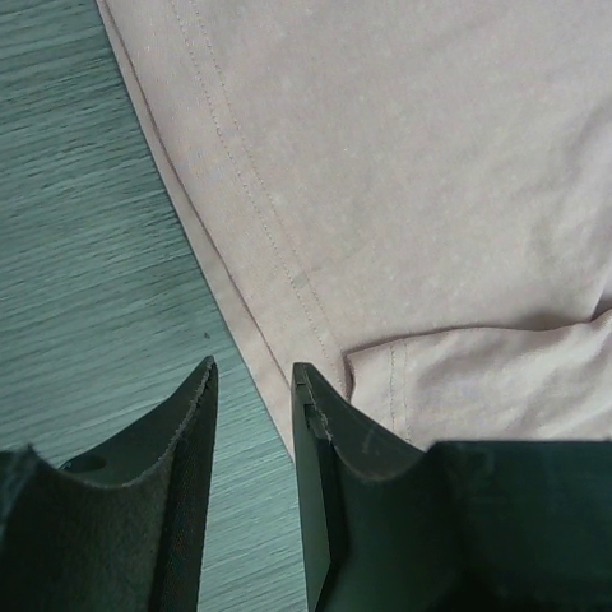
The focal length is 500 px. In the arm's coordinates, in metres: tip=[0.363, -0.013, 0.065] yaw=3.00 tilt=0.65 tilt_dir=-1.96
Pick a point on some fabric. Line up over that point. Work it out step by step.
Fabric: at (422, 190)
Going straight down, the gripper lands at: (234, 323)
Error right in the picture: about 0.074 m
Error up in the picture: about 0.052 m
Picture right, in the arm's axes = (cos(yaw), sin(yaw)) = (cos(3.00), sin(3.00)) = (-0.990, 0.141)
Picture up, in the arm's axes = (-sin(yaw), cos(yaw)) = (-0.141, -0.990)
Move = error right * picture right + error up * picture up = 0.074 * (-0.990, 0.141) + 0.052 * (-0.141, -0.990) = (-0.081, -0.041) m
New position = tip + move = (0.363, -0.013) + (-0.081, -0.041) = (0.282, -0.054) m
Length of the move = sqrt((-0.081)^2 + (-0.041)^2) = 0.091 m
Lined up before the move (within 0.02 m)? 0.091 >= 0.02, so no
